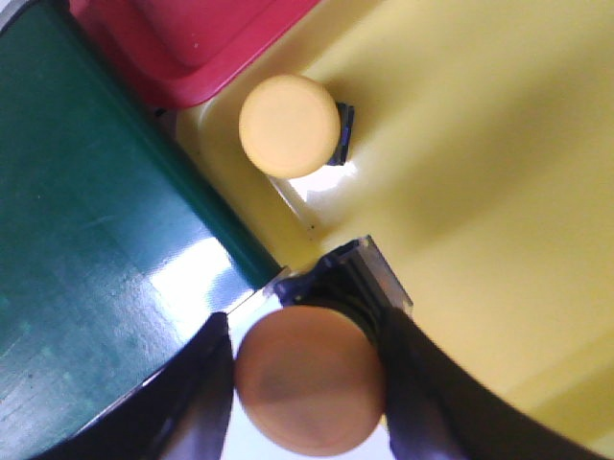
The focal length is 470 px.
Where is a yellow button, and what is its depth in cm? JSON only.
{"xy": [289, 120], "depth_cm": 17.8}
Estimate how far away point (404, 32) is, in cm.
24.0
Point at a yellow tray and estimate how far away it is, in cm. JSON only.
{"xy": [478, 176], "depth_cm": 24.3}
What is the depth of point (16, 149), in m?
0.205
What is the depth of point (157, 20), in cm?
25.8
